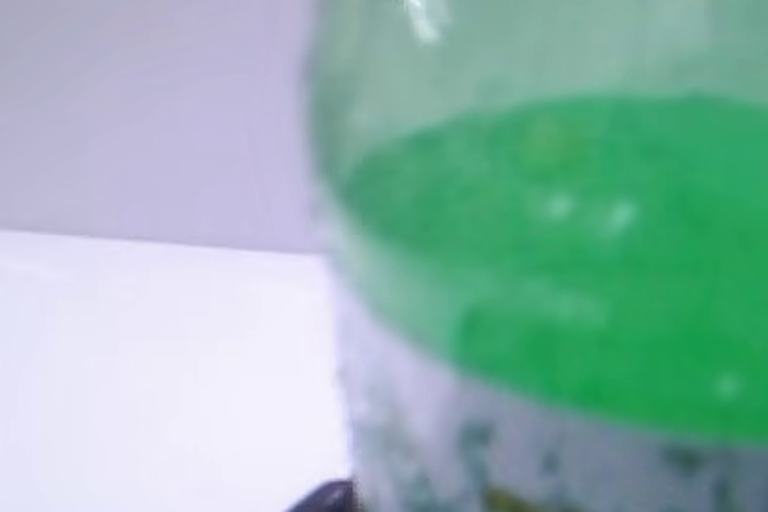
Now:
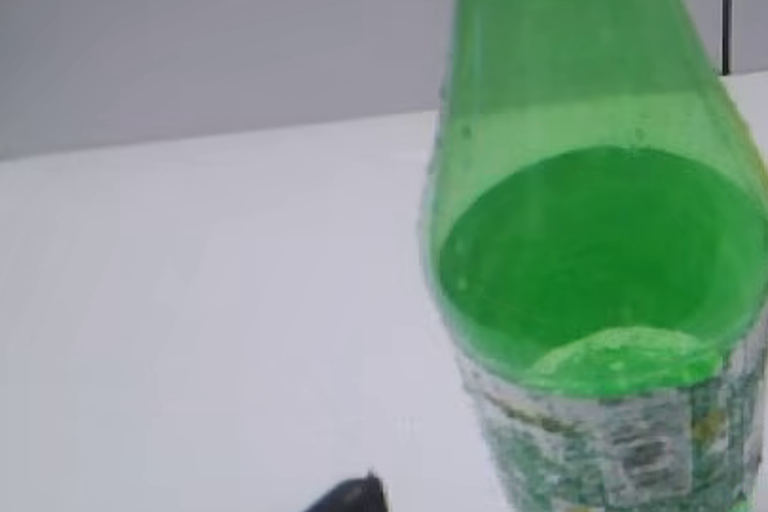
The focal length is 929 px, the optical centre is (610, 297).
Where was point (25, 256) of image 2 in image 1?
out of view
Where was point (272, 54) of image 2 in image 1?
[233, 167]
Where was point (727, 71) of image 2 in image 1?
hidden
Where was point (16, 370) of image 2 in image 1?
out of view
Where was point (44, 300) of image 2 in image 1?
out of view
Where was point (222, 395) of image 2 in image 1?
out of view
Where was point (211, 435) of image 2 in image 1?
out of view
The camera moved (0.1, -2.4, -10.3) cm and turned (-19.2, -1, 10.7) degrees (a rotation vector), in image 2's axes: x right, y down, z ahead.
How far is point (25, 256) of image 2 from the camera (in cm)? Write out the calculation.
In image 1: out of view, so can't triangulate
Estimated depth ≈ 40.5 cm
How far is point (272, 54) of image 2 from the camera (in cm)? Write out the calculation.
In image 1: (233, 167)
Lens distortion: small
With the camera's turn undone = (233, 167) rotated by (19.2, 1, -10.7) degrees = (166, -93)
Disparity in y = -93 - 54 = -147 px
Pixels from centre = -93 - 297 = -390 px
Depth = (focal length · move down - pixels from centre · move ahead) / disparity = (929 · (-2.4) - (-390) · (-10.3)) / (-147) = (-2229.6 - 4017) / (-147) = -6246.6 / (-147) = 42.5 cm
